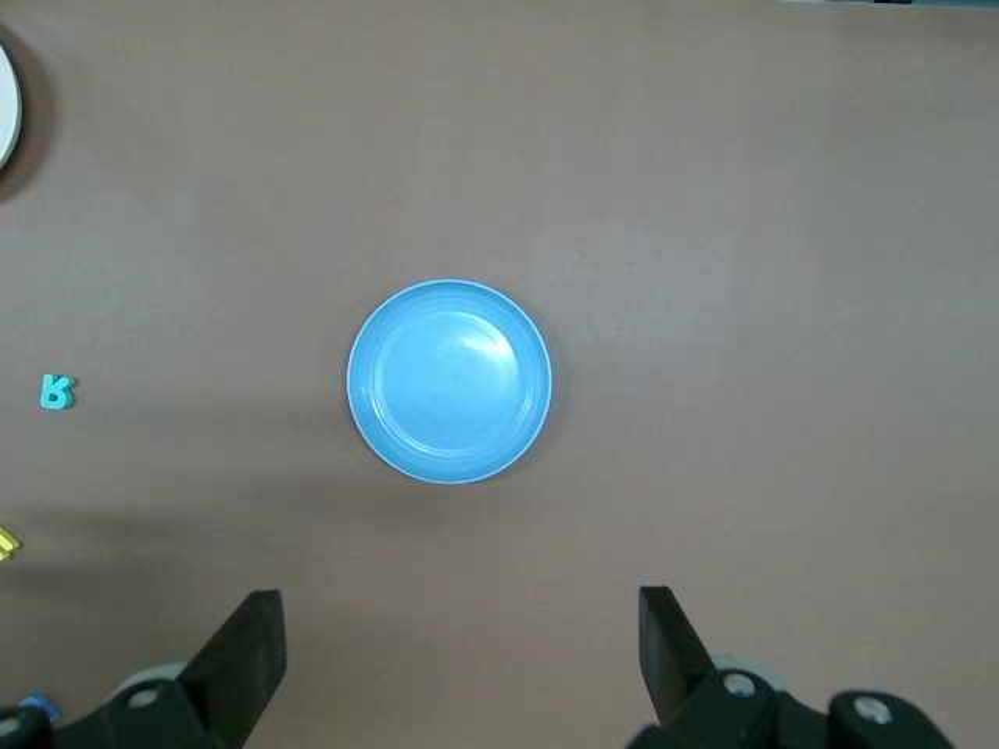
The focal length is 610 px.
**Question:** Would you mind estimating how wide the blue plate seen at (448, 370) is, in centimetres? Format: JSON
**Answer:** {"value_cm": 19.5}

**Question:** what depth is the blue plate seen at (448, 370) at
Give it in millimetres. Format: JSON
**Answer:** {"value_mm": 599}

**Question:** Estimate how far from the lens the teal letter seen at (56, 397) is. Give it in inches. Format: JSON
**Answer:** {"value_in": 23.8}

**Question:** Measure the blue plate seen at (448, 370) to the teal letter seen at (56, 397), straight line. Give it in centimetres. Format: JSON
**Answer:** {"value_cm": 39.9}

